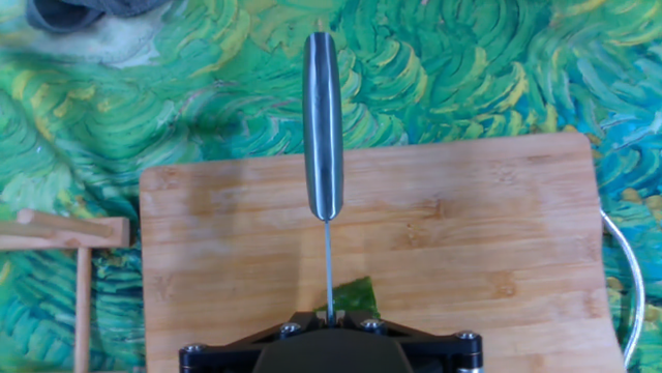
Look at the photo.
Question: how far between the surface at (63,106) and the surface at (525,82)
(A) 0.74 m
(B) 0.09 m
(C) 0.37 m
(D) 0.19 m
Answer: C

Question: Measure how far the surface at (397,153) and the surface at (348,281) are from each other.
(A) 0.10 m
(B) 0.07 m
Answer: A

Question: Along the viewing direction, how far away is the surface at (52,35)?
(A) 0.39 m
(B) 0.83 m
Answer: A

